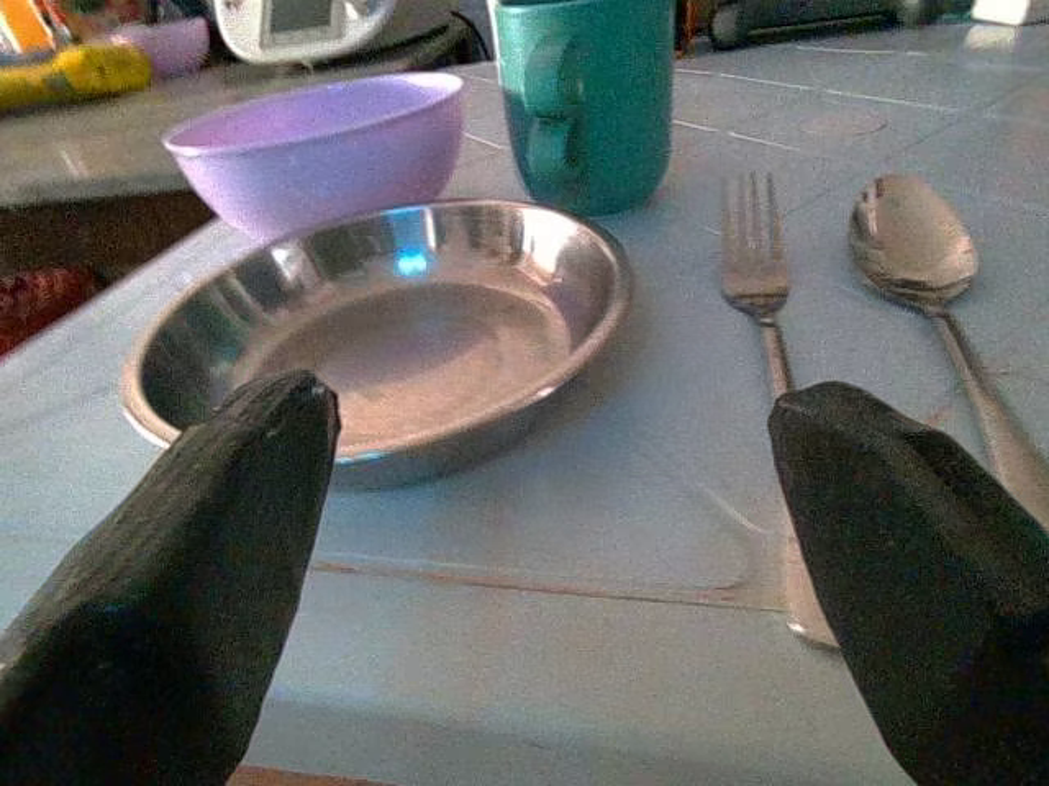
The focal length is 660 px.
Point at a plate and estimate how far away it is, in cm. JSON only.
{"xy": [443, 315], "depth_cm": 24.8}
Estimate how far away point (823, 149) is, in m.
0.347
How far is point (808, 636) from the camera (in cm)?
12.6
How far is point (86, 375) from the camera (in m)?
0.252
